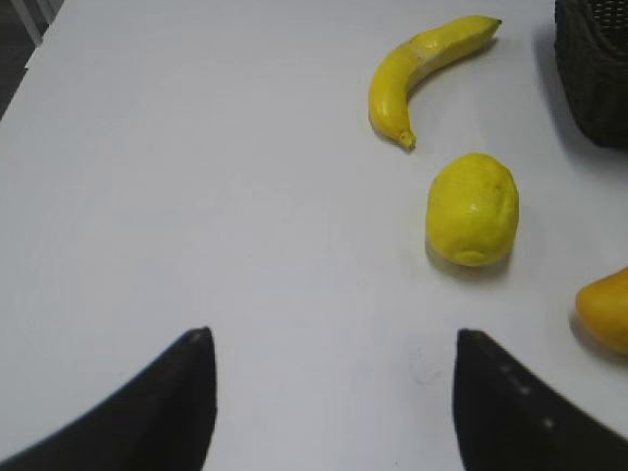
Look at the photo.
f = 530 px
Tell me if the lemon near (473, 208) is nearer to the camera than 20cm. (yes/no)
No
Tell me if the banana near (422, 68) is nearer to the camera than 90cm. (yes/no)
Yes
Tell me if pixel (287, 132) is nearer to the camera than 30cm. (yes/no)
No
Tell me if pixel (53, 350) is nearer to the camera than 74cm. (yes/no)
Yes
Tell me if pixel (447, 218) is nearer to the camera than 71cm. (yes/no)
Yes
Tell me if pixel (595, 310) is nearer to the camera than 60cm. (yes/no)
Yes
